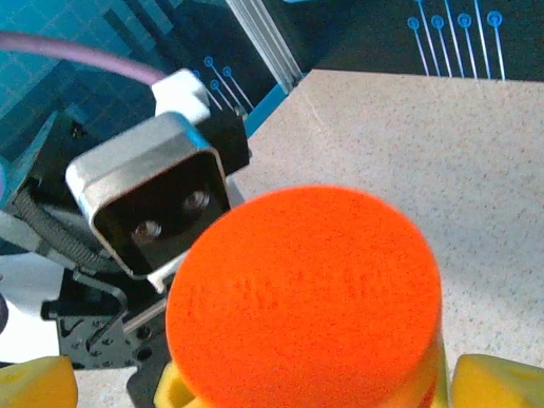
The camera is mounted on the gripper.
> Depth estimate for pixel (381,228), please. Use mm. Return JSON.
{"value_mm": 76}
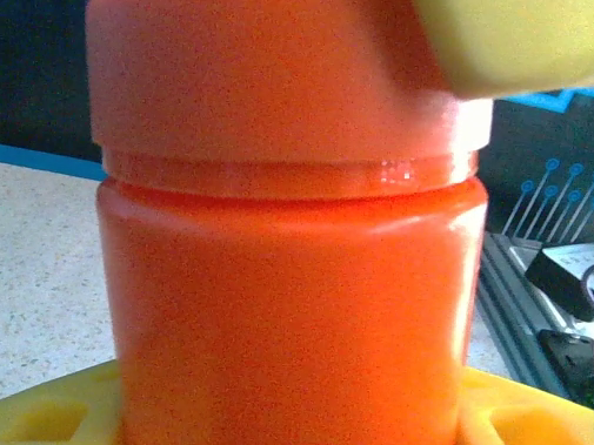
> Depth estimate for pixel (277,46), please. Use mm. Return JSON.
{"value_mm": 38}
